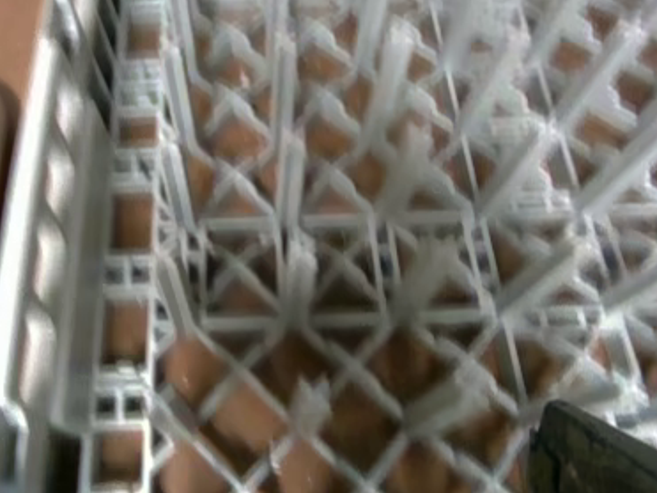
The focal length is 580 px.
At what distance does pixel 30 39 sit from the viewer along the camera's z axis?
36.1cm

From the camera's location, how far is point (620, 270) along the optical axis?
1.046ft

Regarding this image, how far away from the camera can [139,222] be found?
30.9 cm

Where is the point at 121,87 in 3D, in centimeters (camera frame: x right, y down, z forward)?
(-12.5, -9.6, 33.1)

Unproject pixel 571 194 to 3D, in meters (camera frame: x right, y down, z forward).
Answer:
(0.129, -0.028, 0.334)

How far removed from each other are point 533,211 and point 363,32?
14.1cm

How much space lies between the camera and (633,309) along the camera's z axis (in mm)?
304

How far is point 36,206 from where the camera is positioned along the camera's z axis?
21.0cm

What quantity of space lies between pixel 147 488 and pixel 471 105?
25.5cm

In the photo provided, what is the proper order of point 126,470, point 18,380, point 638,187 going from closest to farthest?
point 18,380 < point 126,470 < point 638,187

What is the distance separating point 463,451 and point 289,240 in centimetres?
13.2

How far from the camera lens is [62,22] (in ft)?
0.841

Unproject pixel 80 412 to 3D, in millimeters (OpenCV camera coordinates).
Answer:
(-108, 72, 237)

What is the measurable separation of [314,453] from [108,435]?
0.098 meters

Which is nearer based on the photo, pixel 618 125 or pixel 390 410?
pixel 390 410

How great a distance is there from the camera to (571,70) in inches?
15.01

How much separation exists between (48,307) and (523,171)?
0.218 metres

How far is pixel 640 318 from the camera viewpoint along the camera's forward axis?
314mm

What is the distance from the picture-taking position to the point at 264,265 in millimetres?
303

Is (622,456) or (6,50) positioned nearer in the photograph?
(622,456)

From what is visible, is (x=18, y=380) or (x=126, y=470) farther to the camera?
(x=126, y=470)

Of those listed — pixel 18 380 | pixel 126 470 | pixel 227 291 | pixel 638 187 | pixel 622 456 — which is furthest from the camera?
pixel 638 187

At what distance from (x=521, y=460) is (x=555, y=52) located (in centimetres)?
25.3
